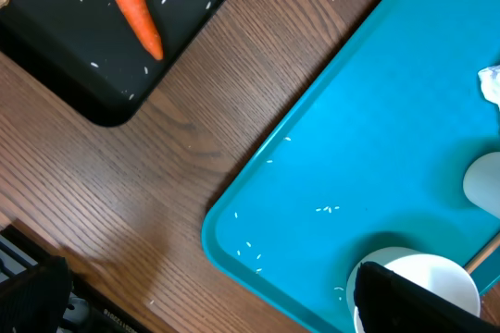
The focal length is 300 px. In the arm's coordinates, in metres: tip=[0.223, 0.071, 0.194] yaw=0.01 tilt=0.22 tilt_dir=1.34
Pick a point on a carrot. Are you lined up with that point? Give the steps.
Carrot: at (152, 46)
Where the gripper would land: (201, 151)
Offset right in the image ≈ -0.041 m
Offset up in the image ≈ 0.092 m
Image right, in the arm's axes = (cos(yaw), sin(yaw)) = (cos(0.01), sin(0.01)) = (1.000, 0.010)
Image up, in the arm's axes = (-sin(yaw), cos(yaw)) = (-0.010, 1.000)
Move = offset right × image right + offset up × image up = -0.041 × (1.000, 0.010) + 0.092 × (-0.010, 1.000) = (-0.042, 0.092) m
Target = tip + move = (0.223, 0.071) + (-0.042, 0.092) = (0.181, 0.163) m
Length of the move = √((-0.042)² + 0.092²) = 0.101 m
Lined up (within 0.02 m)? 0.101 ≥ 0.02, so no
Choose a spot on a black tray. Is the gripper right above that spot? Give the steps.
Black tray: at (57, 35)
Where the gripper would land: (201, 151)
Offset right in the image ≈ -0.125 m
Offset up in the image ≈ 0.103 m
Image right, in the arm's axes = (cos(yaw), sin(yaw)) = (cos(0.01), sin(0.01)) = (1.000, 0.010)
Image up, in the arm's axes = (-sin(yaw), cos(yaw)) = (-0.010, 1.000)
Move = offset right × image right + offset up × image up = -0.125 × (1.000, 0.010) + 0.103 × (-0.010, 1.000) = (-0.126, 0.102) m
Target = tip + move = (0.223, 0.071) + (-0.126, 0.102) = (0.097, 0.173) m
Length of the move = √((-0.126)² + 0.102²) = 0.162 m
Lined up (within 0.02 m)? 0.162 ≥ 0.02, so no
